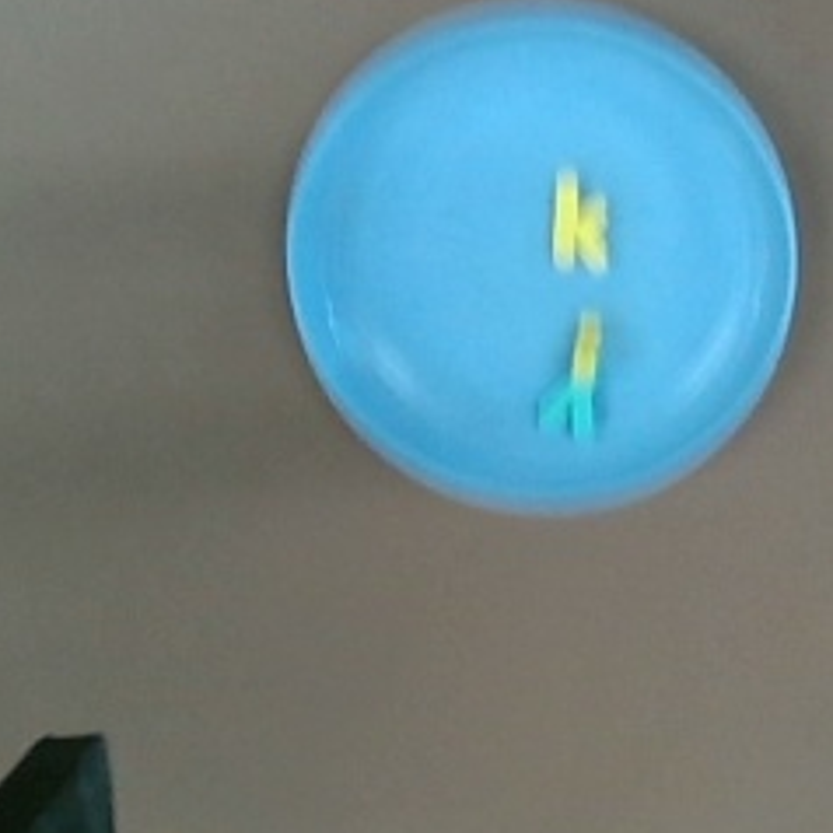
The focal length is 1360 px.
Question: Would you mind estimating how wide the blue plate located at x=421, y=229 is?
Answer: around 200 mm

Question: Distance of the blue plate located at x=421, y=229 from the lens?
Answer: around 544 mm

